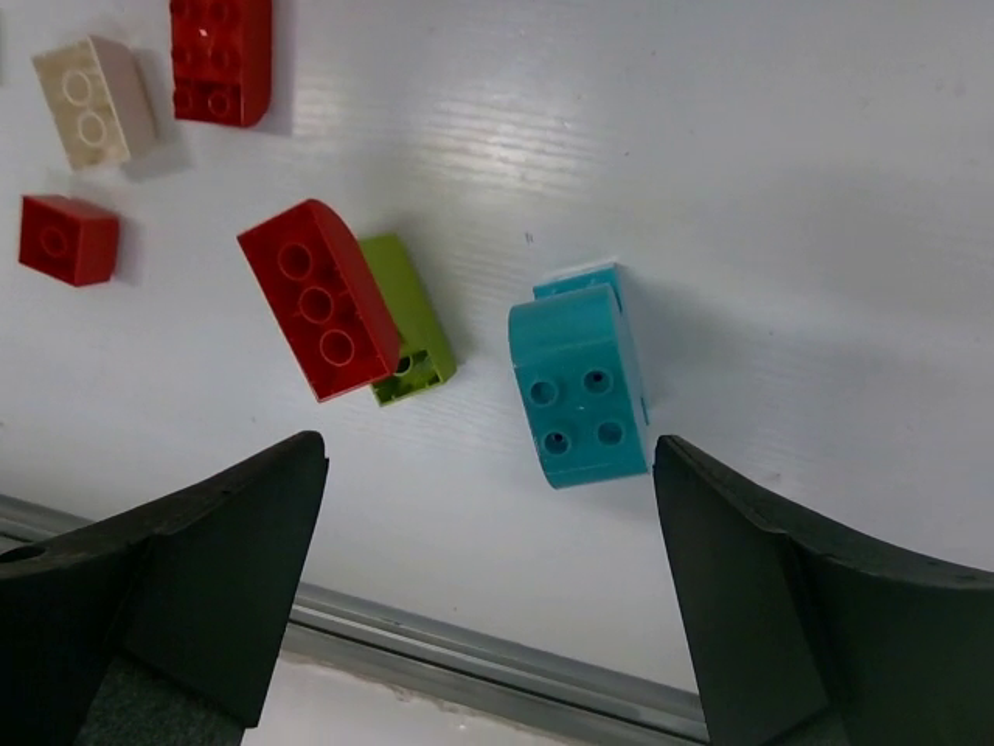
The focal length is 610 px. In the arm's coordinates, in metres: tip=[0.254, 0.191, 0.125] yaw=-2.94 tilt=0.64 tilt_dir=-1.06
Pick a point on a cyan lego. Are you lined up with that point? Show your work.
Cyan lego: pixel (576, 387)
Where the gripper would land if lowered straight down: (517, 403)
Offset right in the picture ≈ 0.017 m
Offset up in the picture ≈ 0.006 m
Picture right, in the arm's axes = (cos(yaw), sin(yaw)) = (cos(-2.94), sin(-2.94)) = (-0.980, -0.200)
Picture up, in the arm's axes = (-sin(yaw), cos(yaw)) = (0.200, -0.980)
Move = offset right · picture right + offset up · picture up = 0.017 · (-0.980, -0.200) + 0.006 · (0.200, -0.980) = (-0.015, -0.009) m
New position = tip + move = (0.254, 0.191) + (-0.015, -0.009) = (0.239, 0.182) m
Distance to move = √((-0.015)² + (-0.009)²) = 0.017 m
Lined up (within 0.02 m)? 0.017 < 0.02, so yes
